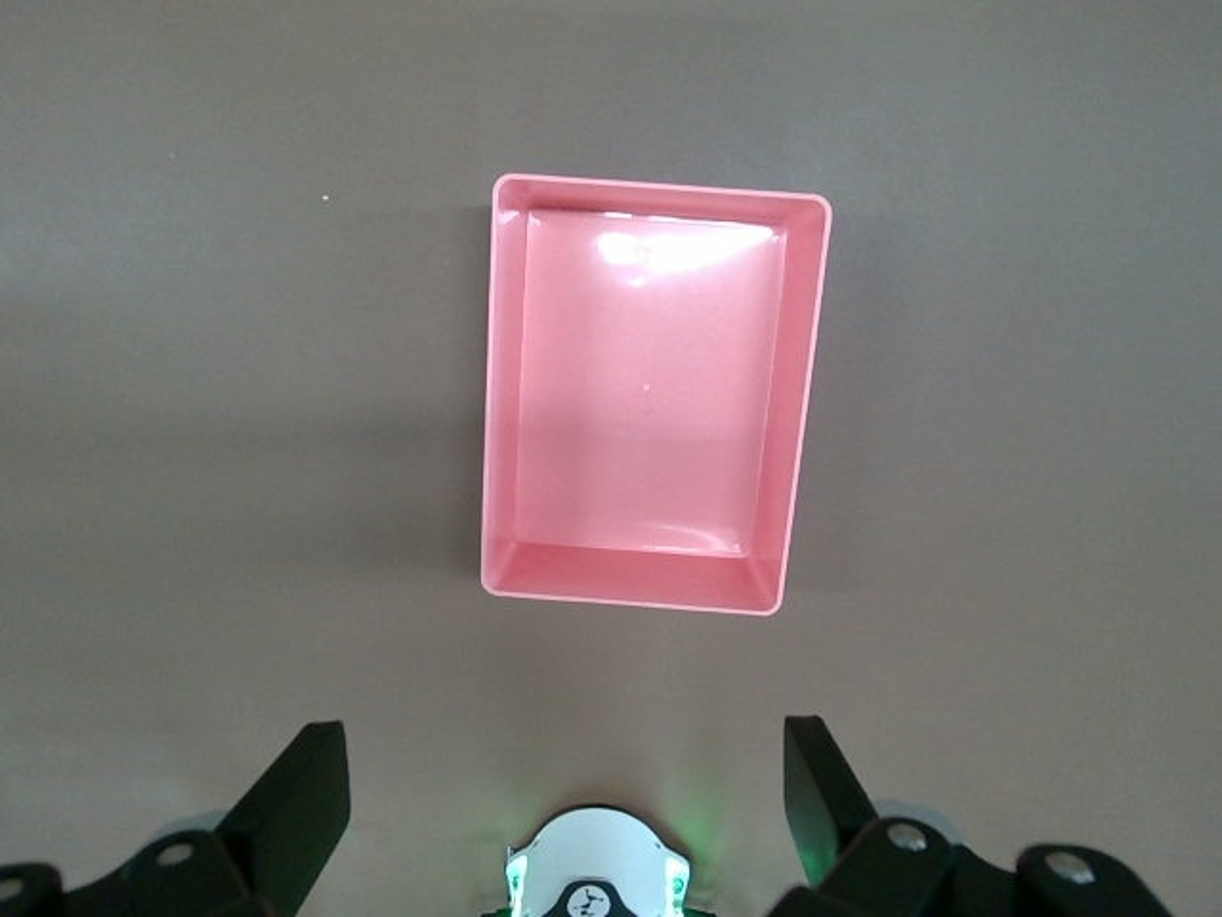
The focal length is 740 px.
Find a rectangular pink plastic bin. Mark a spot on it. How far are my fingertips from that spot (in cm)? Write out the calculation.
Where the fingertips would meet: pixel (566, 730), depth ≈ 16.4 cm
Rectangular pink plastic bin: pixel (655, 316), depth ≈ 63.8 cm
Forward = object depth − fingertip depth = 63.8 − 16.4 = 47.4 cm
Right of the fingertips ≈ 4.6 cm
Down from the fingertips ≈ -18.5 cm
Total distance = √(forward² + right² + down²) = √(47.4² + 4.6² + (-18.5)²) = 51.1 cm
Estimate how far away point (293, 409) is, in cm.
66.7
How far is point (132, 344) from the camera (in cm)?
65.8
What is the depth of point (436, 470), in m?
0.676
